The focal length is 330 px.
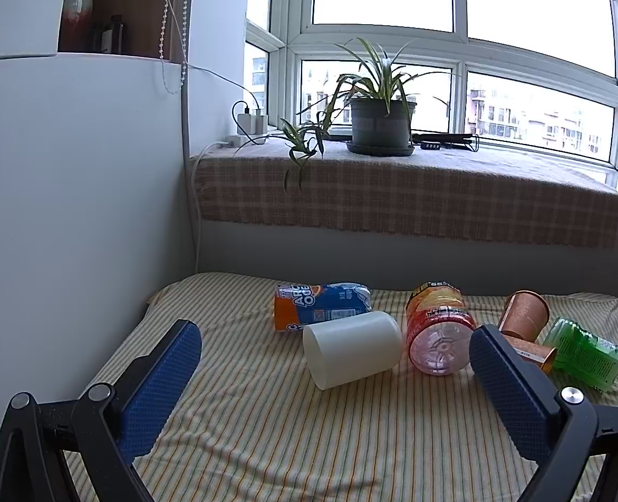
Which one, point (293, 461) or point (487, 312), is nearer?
point (293, 461)

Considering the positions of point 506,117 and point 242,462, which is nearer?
point 242,462

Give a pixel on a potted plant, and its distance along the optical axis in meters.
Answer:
(378,115), 0.610 meters

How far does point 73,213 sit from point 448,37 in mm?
1358

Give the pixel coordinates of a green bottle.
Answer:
[583,355]

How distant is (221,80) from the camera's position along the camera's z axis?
0.68 m

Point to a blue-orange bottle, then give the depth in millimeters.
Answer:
[321, 302], 406 millimeters

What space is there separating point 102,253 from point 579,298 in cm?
81.1

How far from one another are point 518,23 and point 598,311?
1.28 metres

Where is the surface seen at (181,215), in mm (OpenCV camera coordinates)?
(-266, -71, 639)

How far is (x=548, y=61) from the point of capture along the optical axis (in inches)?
36.55

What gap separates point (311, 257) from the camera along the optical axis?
64.6cm

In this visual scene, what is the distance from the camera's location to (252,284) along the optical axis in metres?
0.55

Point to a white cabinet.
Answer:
(41, 190)

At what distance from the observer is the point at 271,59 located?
1.14 m

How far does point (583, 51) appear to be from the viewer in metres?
0.88

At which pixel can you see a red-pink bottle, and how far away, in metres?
[436, 327], 0.324 metres

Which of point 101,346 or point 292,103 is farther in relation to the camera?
point 292,103

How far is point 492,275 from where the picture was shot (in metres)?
0.58

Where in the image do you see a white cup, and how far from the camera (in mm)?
(352, 355), 317 mm

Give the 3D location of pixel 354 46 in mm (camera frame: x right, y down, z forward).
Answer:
(169, -819, 1107)

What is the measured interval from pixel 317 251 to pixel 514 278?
0.41 meters

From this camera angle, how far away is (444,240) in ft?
1.90
